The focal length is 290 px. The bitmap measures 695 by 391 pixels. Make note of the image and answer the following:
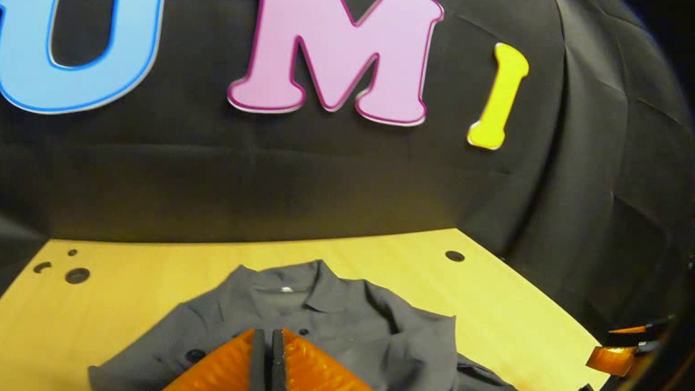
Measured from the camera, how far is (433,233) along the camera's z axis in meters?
0.789

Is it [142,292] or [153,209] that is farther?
[153,209]

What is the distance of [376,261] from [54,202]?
669 mm

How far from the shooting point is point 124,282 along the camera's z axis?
36.7 centimetres

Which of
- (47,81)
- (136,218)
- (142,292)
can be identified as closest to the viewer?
(47,81)

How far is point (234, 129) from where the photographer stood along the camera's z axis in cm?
41.4

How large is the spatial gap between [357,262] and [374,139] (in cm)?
28.3

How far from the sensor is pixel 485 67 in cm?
55.6

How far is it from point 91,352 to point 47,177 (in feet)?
1.136

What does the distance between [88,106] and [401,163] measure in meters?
0.573

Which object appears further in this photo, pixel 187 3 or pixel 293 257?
pixel 293 257

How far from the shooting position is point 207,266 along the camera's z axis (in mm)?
471

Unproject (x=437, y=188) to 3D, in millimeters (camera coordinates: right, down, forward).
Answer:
(220, -21, 676)

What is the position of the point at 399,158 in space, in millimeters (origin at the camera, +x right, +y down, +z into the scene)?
(109, -84, 578)

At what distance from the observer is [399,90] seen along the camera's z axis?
0.487 m

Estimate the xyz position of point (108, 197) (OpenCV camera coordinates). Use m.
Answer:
(-0.407, 0.000, 0.374)

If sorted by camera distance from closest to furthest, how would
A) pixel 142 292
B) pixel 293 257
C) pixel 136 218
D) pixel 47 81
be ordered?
pixel 47 81, pixel 142 292, pixel 136 218, pixel 293 257

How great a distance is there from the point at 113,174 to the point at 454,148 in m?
0.684

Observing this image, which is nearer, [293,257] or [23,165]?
[23,165]

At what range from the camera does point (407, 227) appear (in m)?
0.721

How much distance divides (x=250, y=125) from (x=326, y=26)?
220 millimetres

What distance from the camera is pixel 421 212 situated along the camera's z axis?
70.0 centimetres

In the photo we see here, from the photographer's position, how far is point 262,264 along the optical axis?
1.717ft
